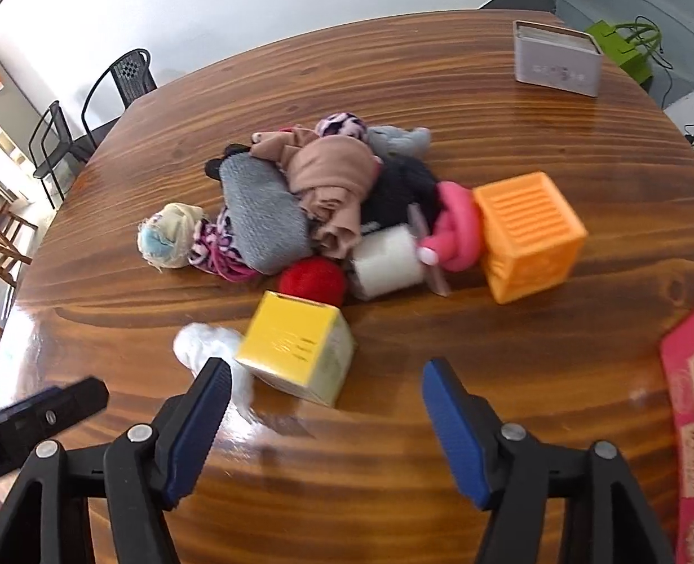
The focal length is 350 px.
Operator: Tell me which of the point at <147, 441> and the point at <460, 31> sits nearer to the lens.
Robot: the point at <147, 441>
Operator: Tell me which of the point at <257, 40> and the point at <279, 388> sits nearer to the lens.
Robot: the point at <279, 388>
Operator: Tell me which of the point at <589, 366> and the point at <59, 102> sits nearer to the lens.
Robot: the point at <589, 366>
